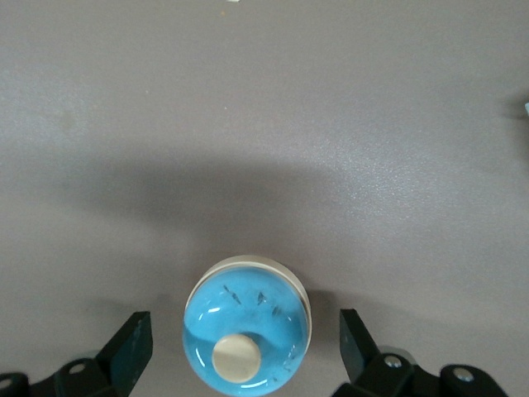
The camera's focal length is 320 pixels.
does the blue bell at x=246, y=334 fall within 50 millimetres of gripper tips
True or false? true
